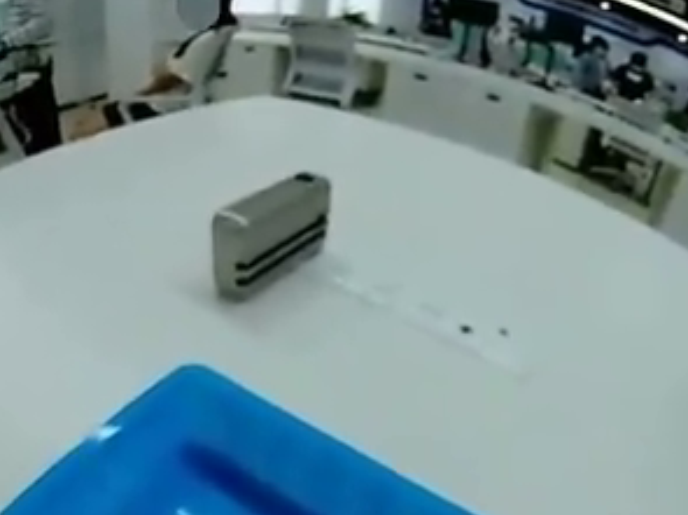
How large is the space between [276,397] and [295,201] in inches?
6.14

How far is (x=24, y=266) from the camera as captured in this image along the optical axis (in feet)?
1.22

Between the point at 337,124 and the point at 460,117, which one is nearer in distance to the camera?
the point at 337,124

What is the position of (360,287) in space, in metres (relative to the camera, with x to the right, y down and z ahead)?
(0.013, 0.024, 0.394)

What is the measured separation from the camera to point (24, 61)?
1915 millimetres

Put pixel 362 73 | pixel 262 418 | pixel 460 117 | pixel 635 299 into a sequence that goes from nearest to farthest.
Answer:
pixel 262 418
pixel 635 299
pixel 460 117
pixel 362 73

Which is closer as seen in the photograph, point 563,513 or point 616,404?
point 563,513

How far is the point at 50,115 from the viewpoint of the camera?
2.16 meters

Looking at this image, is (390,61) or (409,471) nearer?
(409,471)

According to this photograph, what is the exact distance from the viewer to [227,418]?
0.688 feet

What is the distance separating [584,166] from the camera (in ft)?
14.49

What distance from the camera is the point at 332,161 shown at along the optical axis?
67.1 cm

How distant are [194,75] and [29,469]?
212.3 centimetres

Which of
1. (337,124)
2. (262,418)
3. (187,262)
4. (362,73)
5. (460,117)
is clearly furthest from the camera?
(362,73)

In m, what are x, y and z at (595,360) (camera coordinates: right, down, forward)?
(0.208, 0.070, 0.363)

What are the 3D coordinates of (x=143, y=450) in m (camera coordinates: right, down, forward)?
(-0.091, 0.084, 0.196)

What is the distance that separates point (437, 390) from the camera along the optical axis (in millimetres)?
301

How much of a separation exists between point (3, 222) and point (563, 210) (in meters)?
0.72

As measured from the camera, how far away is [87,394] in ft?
0.84

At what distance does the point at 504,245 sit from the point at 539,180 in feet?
1.10

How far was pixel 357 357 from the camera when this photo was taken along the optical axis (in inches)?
12.48

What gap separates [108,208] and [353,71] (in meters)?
2.49

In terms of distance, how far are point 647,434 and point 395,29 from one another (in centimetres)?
648.0
